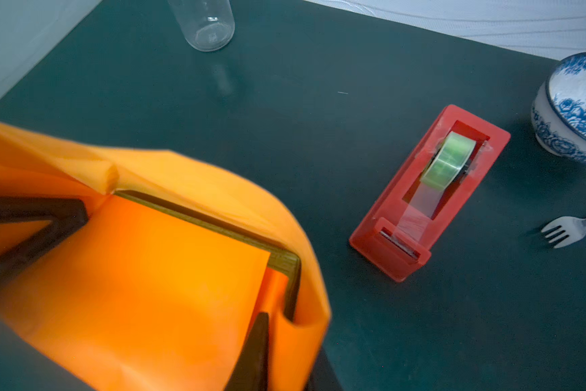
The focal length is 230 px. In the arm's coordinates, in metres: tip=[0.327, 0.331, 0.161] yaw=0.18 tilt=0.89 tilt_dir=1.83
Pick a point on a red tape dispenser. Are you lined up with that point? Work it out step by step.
Red tape dispenser: pixel (446, 166)
Going straight down, the gripper lands at: (276, 323)
Offset right in the picture ≈ 0.133 m
Offset up in the picture ≈ 0.102 m
Picture right, in the arm's axes = (cos(yaw), sin(yaw)) = (cos(0.18), sin(0.18)) = (0.984, 0.179)
Picture up, in the arm's axes = (-sin(yaw), cos(yaw)) = (-0.179, 0.984)
Move = offset right × picture right + offset up × picture up = 0.133 × (0.984, 0.179) + 0.102 × (-0.179, 0.984) = (0.113, 0.124) m
New position = tip + move = (0.327, 0.331) + (0.113, 0.124) = (0.440, 0.455) m
Length of the move = √(0.113² + 0.124²) = 0.168 m
Lined up (within 0.02 m)? 0.168 ≥ 0.02, so no
